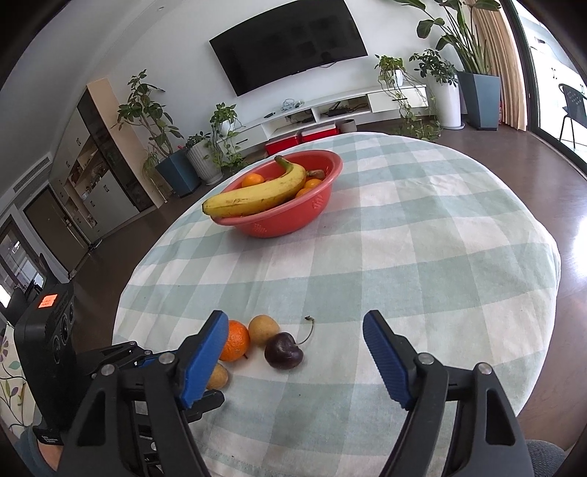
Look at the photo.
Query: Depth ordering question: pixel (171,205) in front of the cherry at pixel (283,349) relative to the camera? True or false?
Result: false
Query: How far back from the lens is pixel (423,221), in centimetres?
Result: Around 21.7 centimetres.
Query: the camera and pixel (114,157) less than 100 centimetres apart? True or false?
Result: false
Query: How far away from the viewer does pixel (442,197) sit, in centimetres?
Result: 23.2 centimetres.
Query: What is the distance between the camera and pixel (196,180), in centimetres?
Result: Approximately 241.6 centimetres.
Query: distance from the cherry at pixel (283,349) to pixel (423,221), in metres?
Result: Approximately 0.194 metres.
